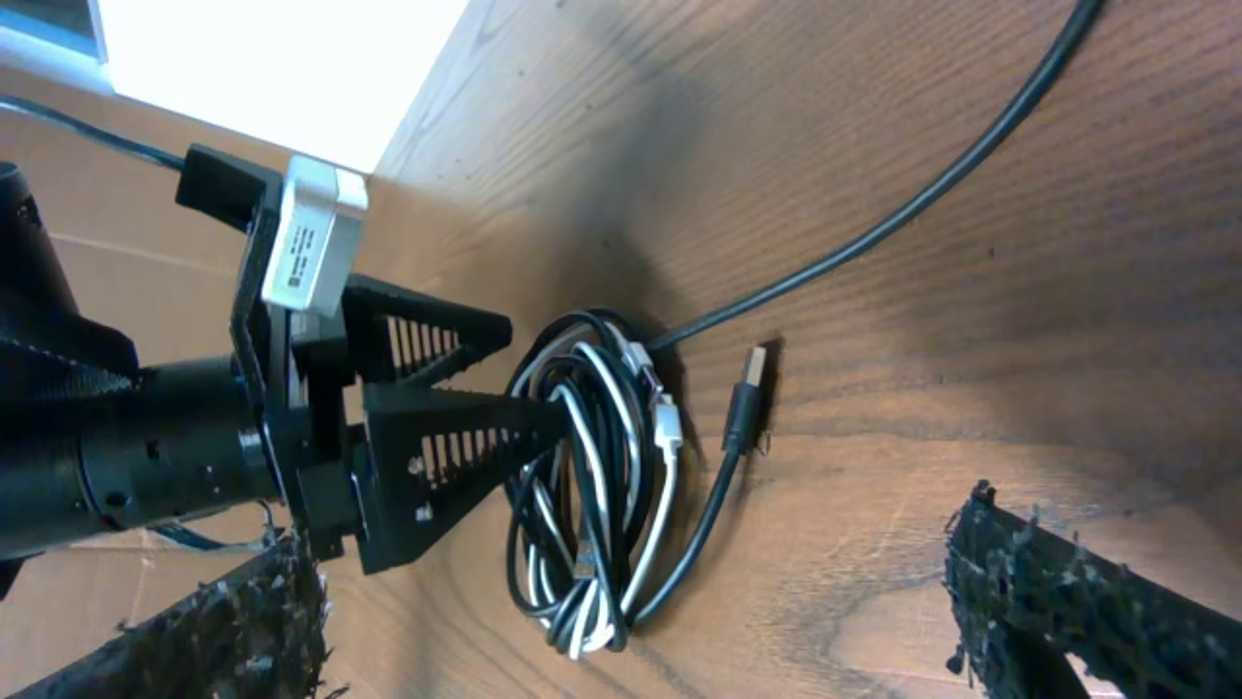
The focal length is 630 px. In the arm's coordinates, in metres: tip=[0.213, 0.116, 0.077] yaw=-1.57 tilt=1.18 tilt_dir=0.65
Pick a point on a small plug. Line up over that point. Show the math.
Small plug: at (748, 389)
Where the gripper would land: (950, 590)
Error right in the picture ≈ -0.050 m
Error up in the picture ≈ 0.061 m
Picture right, in the arm's axes = (cos(yaw), sin(yaw)) = (cos(-1.57), sin(-1.57)) = (0.001, -1.000)
Picture up, in the arm's axes = (-sin(yaw), cos(yaw)) = (1.000, 0.001)
Move = error right * picture right + error up * picture up = -0.050 * (0.001, -1.000) + 0.061 * (1.000, 0.001) = (0.061, 0.050) m
New position = tip + move = (0.213, 0.116) + (0.061, 0.050) = (0.274, 0.166) m
Length of the move = sqrt(0.061^2 + 0.050^2) = 0.079 m
Lined up to begin with (within 0.02 m)? 0.079 >= 0.02, so no
